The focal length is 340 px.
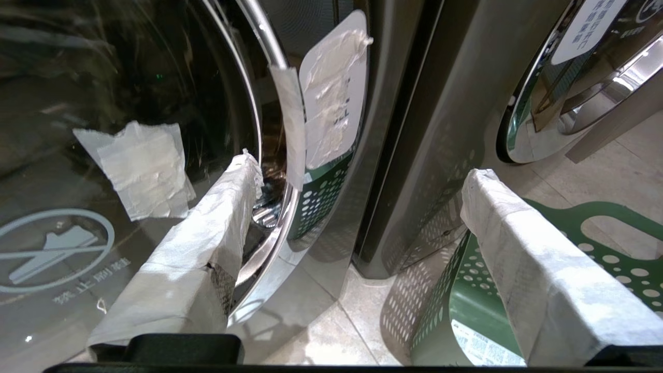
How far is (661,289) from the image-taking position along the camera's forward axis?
47.7 centimetres

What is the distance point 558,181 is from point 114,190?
108.9 centimetres

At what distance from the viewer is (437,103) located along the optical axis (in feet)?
1.014

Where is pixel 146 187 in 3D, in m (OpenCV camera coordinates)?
(-0.097, -0.002, 0.177)

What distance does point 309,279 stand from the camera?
17.78 inches

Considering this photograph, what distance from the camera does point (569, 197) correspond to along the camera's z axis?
91.9cm

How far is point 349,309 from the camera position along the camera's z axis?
702 millimetres

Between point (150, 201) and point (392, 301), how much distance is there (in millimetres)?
623

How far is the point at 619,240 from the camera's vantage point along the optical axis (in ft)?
2.691

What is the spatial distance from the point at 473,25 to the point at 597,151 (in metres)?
1.069

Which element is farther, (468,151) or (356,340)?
(356,340)

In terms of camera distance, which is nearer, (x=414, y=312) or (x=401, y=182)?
(x=401, y=182)

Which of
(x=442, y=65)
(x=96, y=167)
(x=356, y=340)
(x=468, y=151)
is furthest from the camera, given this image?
(x=356, y=340)

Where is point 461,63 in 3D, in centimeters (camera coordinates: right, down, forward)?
(10.8, -10.4, 27.4)

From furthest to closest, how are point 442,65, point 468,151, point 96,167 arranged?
point 468,151 → point 442,65 → point 96,167

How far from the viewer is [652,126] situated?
3.648 ft

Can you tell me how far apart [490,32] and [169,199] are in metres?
0.259

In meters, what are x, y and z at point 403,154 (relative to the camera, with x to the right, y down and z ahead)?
(0.081, -0.041, 0.374)

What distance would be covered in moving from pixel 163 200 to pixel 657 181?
52.14 inches

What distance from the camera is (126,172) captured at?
164mm

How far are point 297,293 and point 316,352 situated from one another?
0.256 metres

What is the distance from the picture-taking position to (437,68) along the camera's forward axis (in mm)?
280

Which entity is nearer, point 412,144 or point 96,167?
point 96,167
